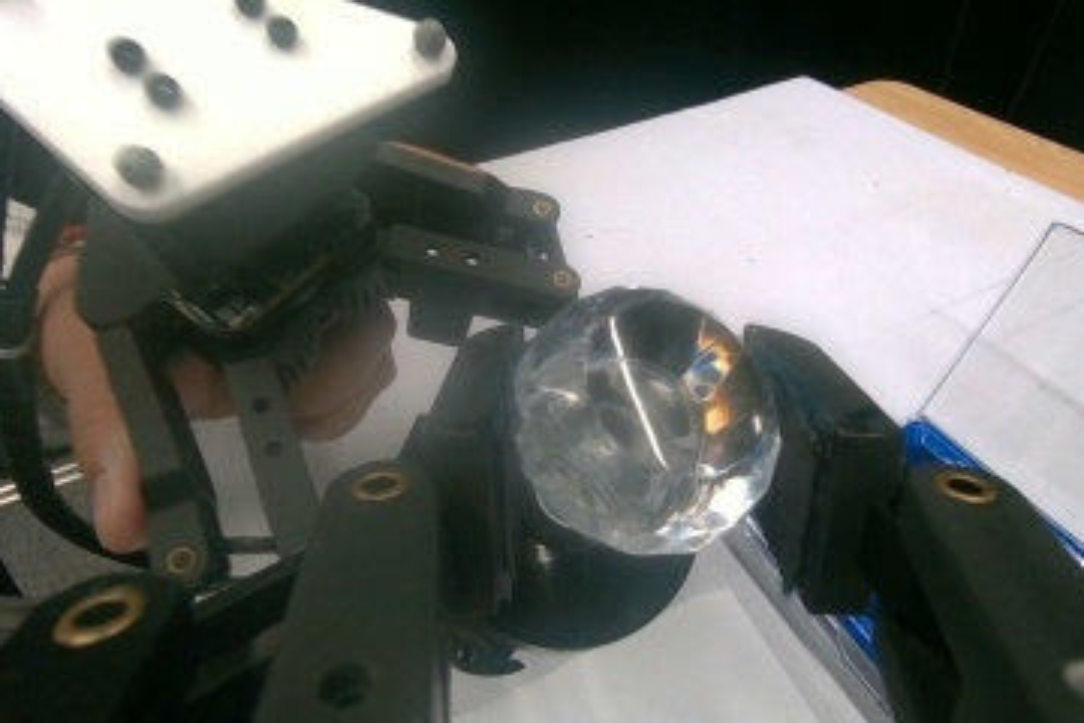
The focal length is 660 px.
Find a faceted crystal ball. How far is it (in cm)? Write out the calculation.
Position in the image: (627, 489)
Endpoints: (519, 421), (775, 421)
Apparent size = 775 − 519 = 256 px
True size ≈ 3.5 cm
Distance from the camera = focal length × true size / apparent size = 660 × 3.5 / 256 = 9.0 cm
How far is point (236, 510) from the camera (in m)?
0.26
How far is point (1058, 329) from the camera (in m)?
0.22
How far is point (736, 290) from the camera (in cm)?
34.3
